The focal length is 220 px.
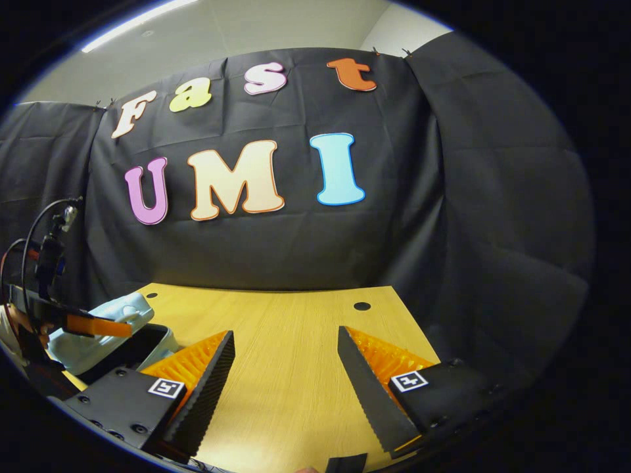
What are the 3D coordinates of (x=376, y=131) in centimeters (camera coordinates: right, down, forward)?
(26.0, -47.3, 71.9)

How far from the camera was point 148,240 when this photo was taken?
69.5cm

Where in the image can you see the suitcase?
(88,341)

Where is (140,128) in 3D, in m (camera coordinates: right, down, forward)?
(-0.811, -0.621, 0.611)

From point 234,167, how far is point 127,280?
84.2 centimetres

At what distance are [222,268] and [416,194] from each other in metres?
0.837

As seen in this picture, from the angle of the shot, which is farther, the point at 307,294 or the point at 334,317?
the point at 307,294

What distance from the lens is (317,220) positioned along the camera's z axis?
74.6 cm

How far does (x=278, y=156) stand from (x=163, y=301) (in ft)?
2.520

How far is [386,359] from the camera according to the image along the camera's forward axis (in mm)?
99

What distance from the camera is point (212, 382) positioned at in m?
0.076

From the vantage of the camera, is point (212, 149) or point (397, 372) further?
point (212, 149)

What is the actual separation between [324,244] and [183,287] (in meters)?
0.636

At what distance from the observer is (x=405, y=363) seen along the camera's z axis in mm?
91

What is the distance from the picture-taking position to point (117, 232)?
667 millimetres

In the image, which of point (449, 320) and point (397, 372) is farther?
point (449, 320)

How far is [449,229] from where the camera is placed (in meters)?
0.758

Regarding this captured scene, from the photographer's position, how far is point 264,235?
0.742m
